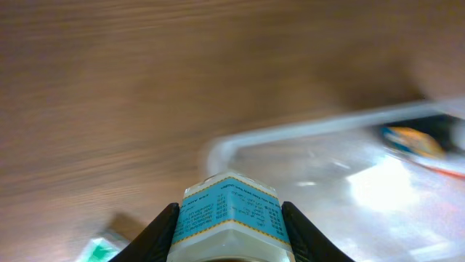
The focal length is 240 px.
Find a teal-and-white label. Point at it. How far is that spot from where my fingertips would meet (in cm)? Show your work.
Where the fingertips would meet: at (231, 215), depth ≈ 9.5 cm
Teal-and-white label: at (229, 202), depth ≈ 7.6 cm
Ahead = object depth - fingertip depth = 7.6 - 9.5 = -1.9 cm
Right of the fingertips ≈ 0.0 cm
Down from the fingertips ≈ -1.1 cm
Straight-line distance = √(ahead² + right² + down²) = √((-1.9)² + 0.0² + (-1.1)²) = 2.2 cm
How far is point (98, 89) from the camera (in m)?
0.264
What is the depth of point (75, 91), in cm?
26.2
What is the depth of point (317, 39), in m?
0.281
